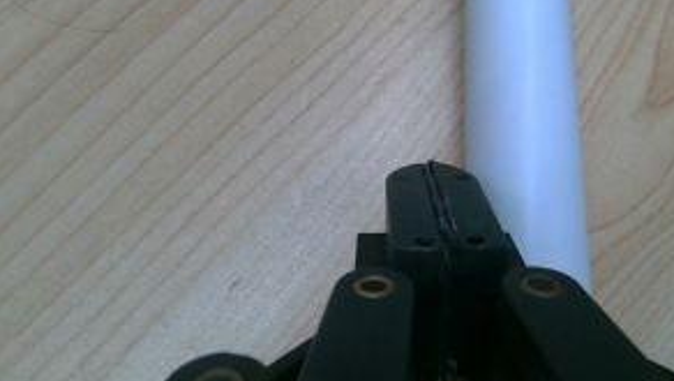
The actual distance between the white handle at (525, 109) and the spot at (492, 340) is close to 0.055 m.
Looking at the spot at (492, 340) and the white handle at (525, 109), the camera sits closer to the spot at (492, 340).
The distance between the lens and the spot at (358, 245) is 0.091 m.
When the spot at (453, 365) and the spot at (171, 160) are compared by camera distance, the farther is the spot at (171, 160).
distance from the spot at (358, 245) to the spot at (167, 232) is roughly 0.054 m
